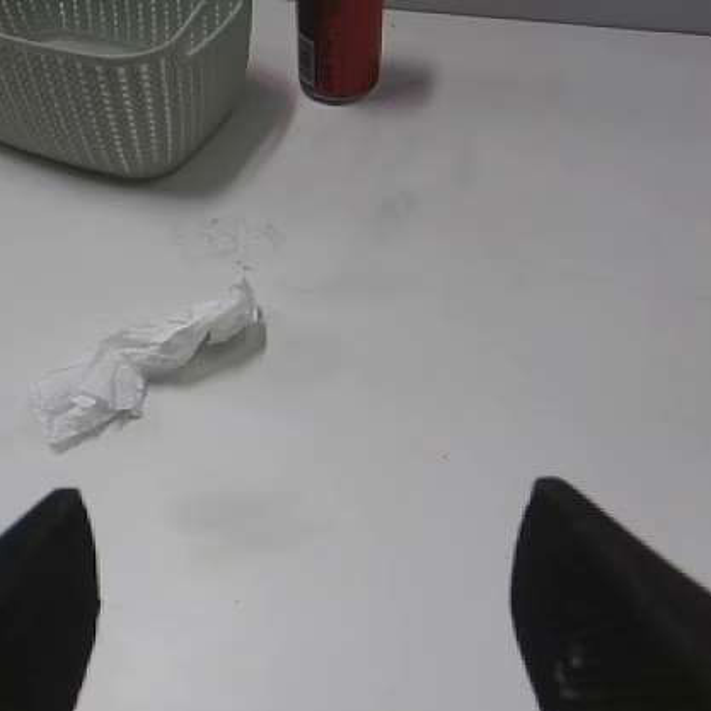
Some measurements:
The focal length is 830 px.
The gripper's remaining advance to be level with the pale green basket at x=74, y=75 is 376mm.
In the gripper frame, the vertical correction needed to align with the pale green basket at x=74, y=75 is 34mm up.
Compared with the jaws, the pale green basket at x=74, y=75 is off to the left.
